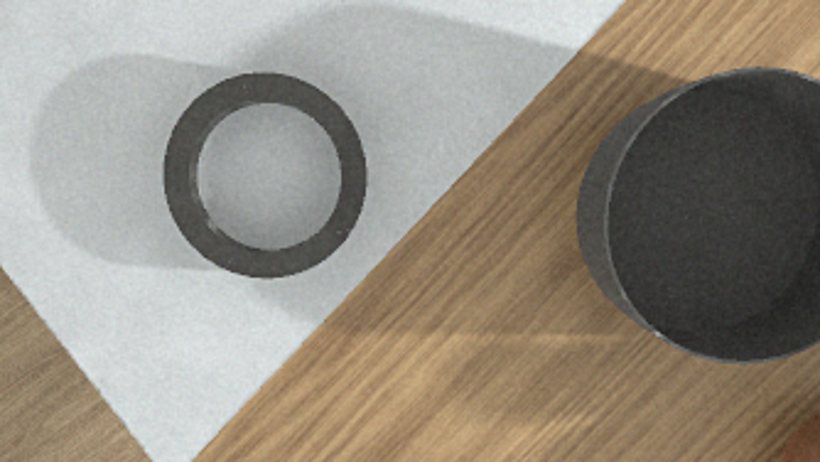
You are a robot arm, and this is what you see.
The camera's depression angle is 85 deg.
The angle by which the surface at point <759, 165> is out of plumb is 90 deg.
